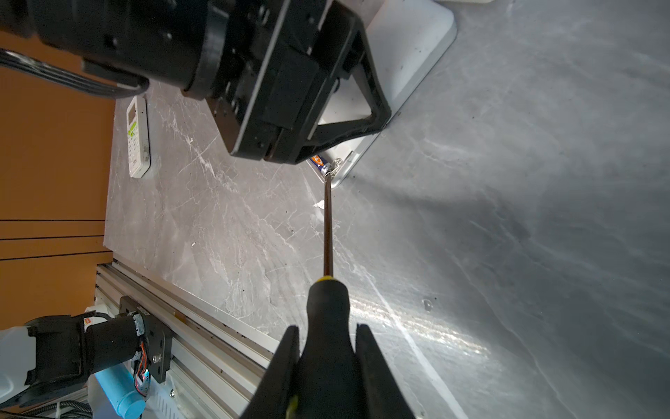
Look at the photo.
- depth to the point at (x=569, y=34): 4.6 inches
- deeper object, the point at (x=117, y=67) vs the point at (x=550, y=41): the point at (x=550, y=41)
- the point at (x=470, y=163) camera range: 5.5 inches
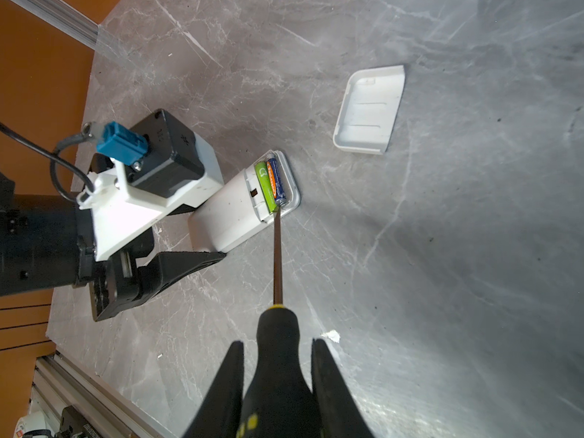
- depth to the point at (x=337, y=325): 7.0 inches
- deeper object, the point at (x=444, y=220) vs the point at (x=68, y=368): the point at (x=68, y=368)
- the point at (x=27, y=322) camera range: 19.3 inches
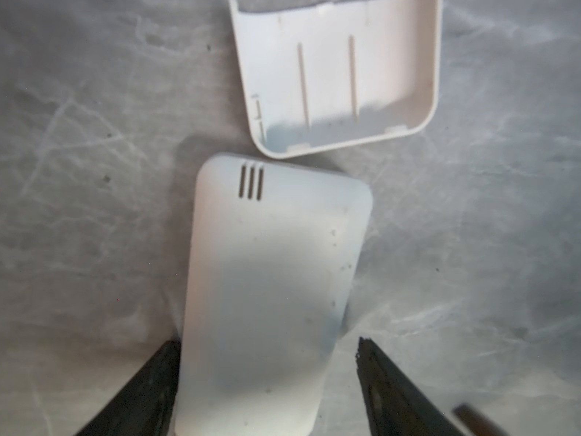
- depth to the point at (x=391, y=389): 3.1 inches
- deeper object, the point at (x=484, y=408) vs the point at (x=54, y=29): the point at (x=484, y=408)
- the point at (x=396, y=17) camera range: 3.0 inches
